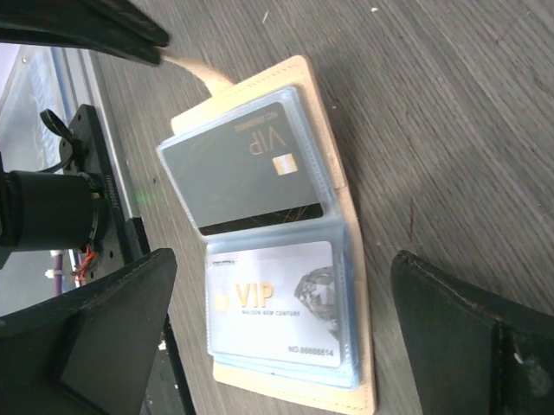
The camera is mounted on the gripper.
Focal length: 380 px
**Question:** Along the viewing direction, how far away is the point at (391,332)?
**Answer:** 0.155 m

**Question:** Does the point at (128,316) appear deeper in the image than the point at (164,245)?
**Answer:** no

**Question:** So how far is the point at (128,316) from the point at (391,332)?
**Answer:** 0.104 m

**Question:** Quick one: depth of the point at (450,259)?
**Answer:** 0.140 m

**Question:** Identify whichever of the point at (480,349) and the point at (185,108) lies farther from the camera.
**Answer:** the point at (185,108)

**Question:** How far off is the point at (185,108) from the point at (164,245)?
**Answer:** 0.097 m

